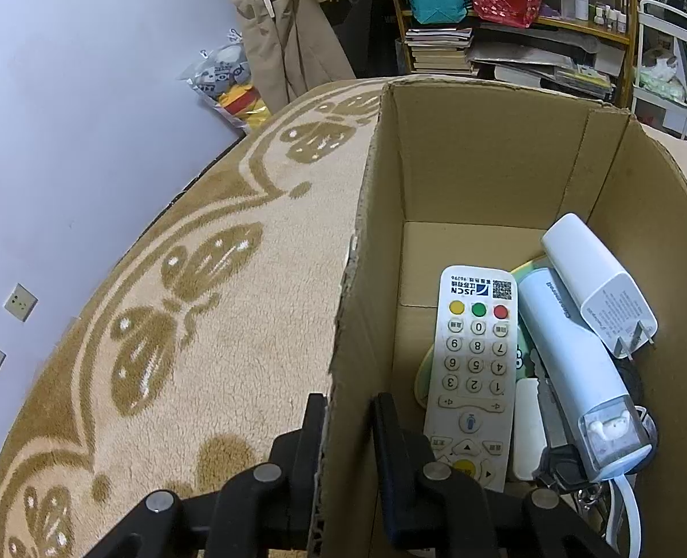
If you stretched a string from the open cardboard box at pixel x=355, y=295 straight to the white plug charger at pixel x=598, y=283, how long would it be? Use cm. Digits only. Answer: 10.6
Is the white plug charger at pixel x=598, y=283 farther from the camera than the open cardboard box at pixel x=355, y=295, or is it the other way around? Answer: white plug charger
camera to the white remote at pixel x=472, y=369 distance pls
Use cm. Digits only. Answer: 14.7
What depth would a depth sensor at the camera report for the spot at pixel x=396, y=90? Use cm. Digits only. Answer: 16.1
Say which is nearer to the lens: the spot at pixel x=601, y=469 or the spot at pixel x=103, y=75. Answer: spot at pixel x=601, y=469
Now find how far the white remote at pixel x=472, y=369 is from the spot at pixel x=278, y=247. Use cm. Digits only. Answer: 18.2
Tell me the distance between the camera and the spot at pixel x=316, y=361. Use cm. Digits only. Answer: 20.5
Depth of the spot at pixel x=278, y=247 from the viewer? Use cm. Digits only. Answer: 27.7
